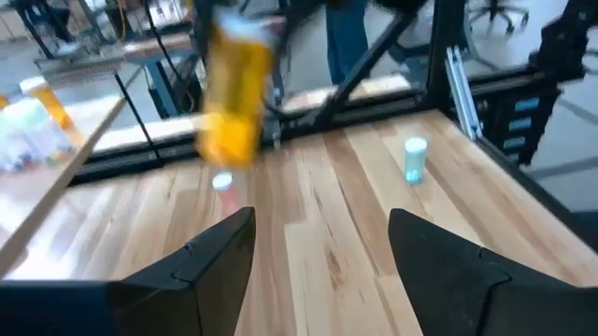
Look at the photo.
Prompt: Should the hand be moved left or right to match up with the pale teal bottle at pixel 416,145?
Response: Right

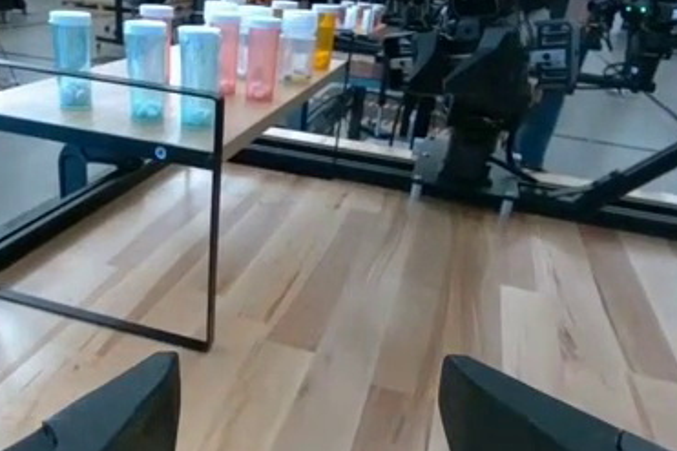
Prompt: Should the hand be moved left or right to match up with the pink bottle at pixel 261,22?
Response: Left

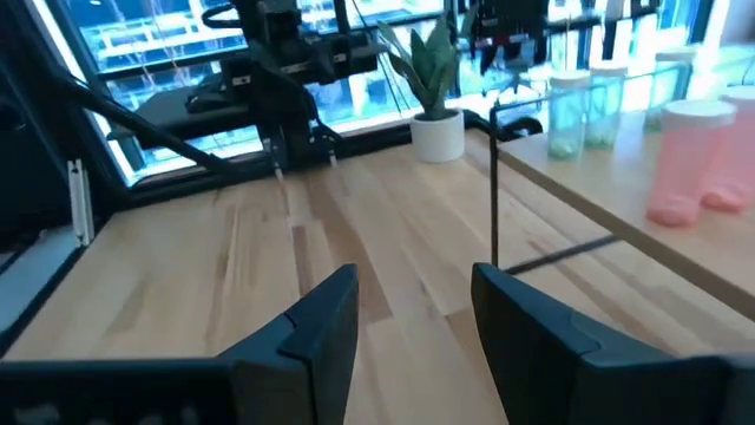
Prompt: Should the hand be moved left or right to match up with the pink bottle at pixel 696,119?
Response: Right

